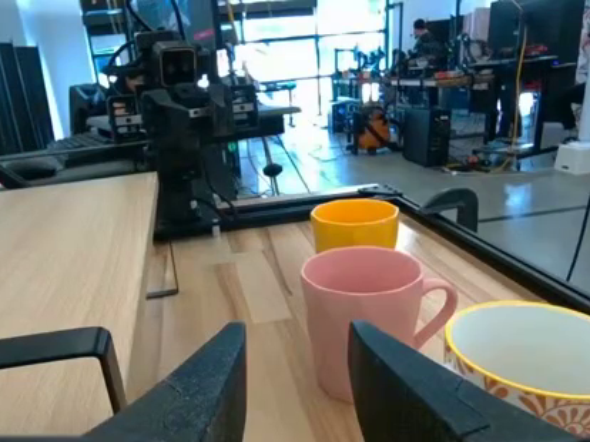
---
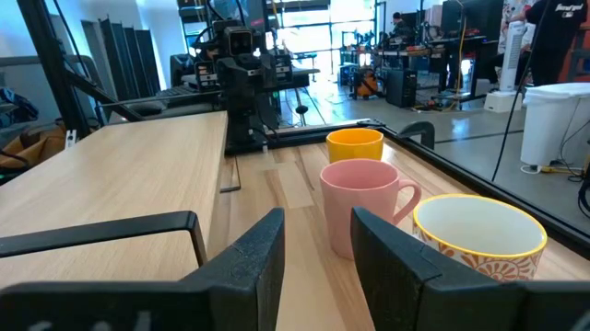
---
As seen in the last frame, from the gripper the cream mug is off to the right.
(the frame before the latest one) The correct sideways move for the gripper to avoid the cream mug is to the left.
